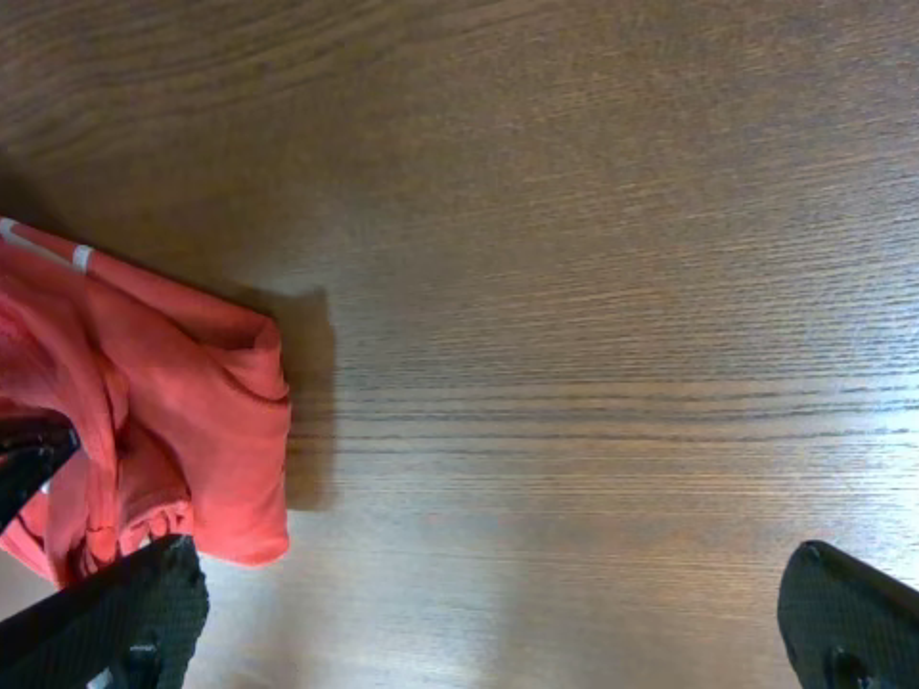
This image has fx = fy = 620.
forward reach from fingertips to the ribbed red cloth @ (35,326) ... 0.177 m
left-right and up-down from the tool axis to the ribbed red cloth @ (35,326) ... Left by 0.203 m, down by 0.035 m
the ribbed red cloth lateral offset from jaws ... Left by 0.203 m
